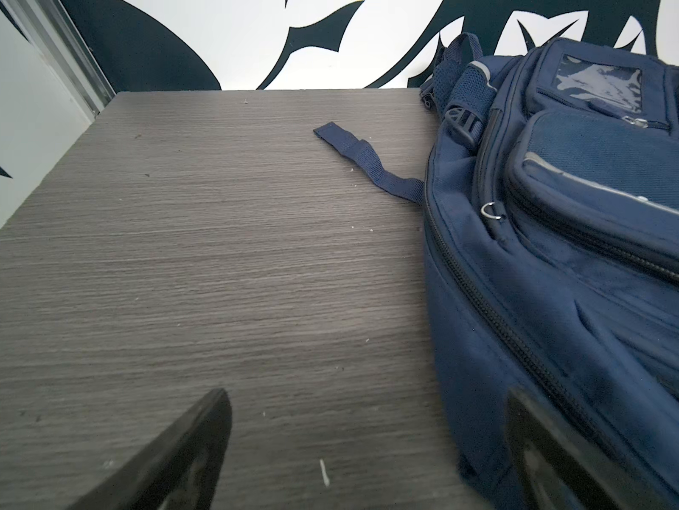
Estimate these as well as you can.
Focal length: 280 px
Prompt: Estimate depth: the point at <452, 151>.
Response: Roughly 21.5 cm from the viewpoint.

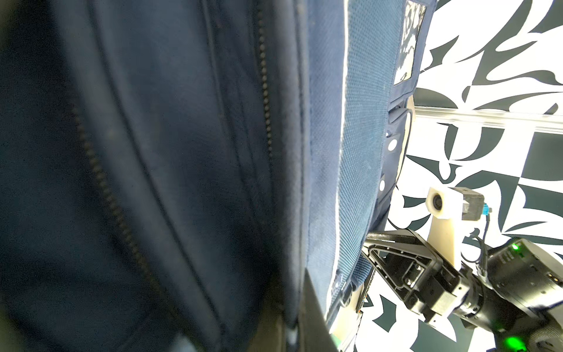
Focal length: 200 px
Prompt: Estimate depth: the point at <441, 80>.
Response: Roughly 55.3 cm from the viewpoint.

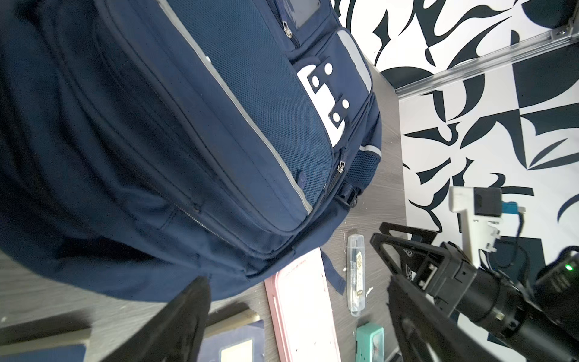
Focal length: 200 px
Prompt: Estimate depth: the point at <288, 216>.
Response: Roughly 20.2 cm from the viewpoint.

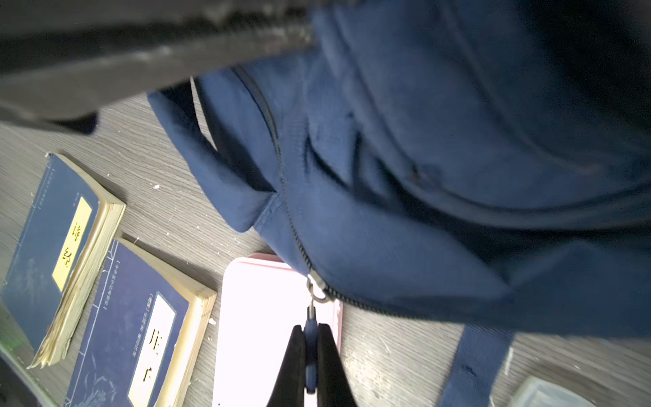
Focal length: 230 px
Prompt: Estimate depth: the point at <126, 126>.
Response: Roughly 25.1 cm from the viewpoint.

